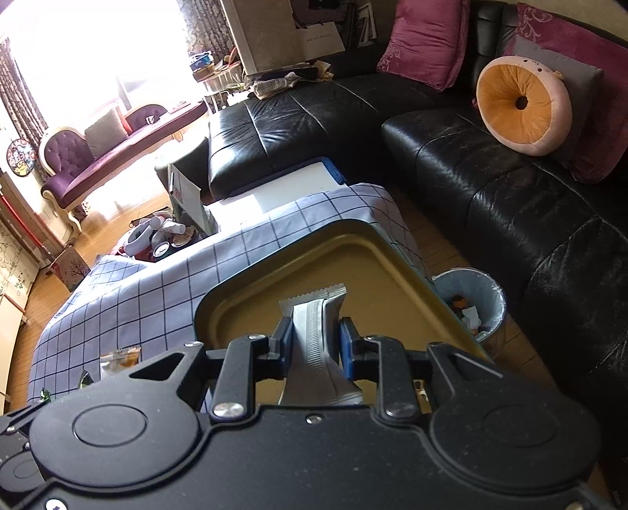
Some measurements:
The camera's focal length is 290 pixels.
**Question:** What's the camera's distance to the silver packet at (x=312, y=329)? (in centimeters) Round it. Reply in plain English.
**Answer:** From the viewpoint of this photo, the silver packet at (x=312, y=329) is 13cm away.

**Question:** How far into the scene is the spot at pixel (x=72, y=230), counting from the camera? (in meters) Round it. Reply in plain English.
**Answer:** The depth of the spot at pixel (x=72, y=230) is 2.07m.

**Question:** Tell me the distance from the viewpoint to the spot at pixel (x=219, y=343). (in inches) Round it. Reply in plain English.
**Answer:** From where the picture was taken, the spot at pixel (x=219, y=343) is about 11in away.

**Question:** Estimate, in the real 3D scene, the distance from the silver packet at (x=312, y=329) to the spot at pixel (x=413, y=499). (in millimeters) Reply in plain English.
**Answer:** The silver packet at (x=312, y=329) and the spot at pixel (x=413, y=499) sit about 96mm from each other.

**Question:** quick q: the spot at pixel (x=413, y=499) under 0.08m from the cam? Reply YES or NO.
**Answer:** YES

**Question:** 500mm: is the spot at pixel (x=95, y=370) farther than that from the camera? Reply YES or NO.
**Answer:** NO

